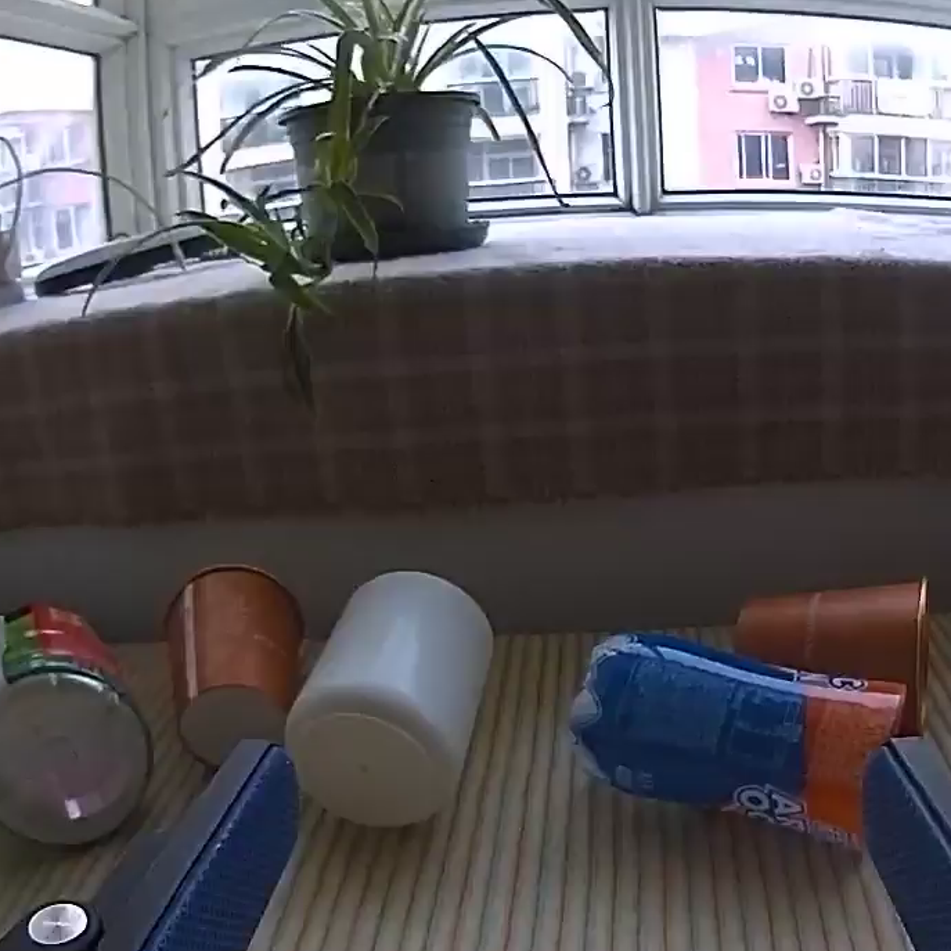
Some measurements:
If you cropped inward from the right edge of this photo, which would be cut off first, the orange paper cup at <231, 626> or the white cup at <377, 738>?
The white cup
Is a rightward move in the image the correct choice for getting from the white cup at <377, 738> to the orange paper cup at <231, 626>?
No
